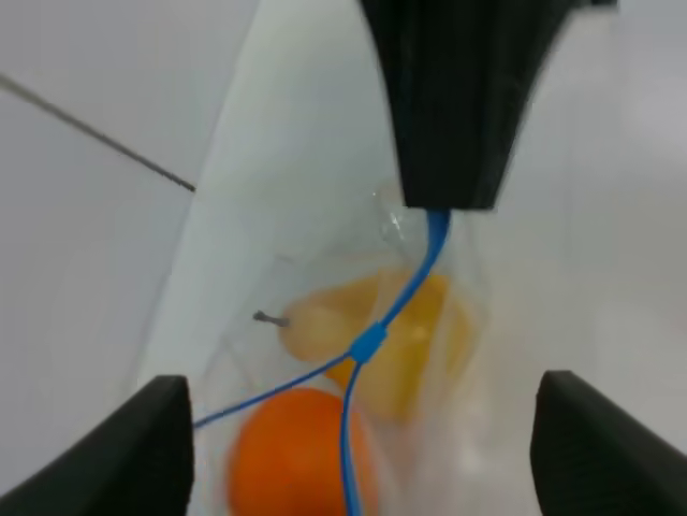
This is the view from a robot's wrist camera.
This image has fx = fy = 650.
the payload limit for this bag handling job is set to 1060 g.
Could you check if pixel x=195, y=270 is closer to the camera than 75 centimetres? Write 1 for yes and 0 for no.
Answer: 1
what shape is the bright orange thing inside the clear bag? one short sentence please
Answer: it looks round, like a ball.
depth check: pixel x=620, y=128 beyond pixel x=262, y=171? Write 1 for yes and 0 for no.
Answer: 0
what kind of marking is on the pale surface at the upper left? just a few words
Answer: a thin, dark, straight line
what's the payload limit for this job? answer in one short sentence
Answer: the payload limit is 1060 g.
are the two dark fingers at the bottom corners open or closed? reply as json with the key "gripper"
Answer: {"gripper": "open"}
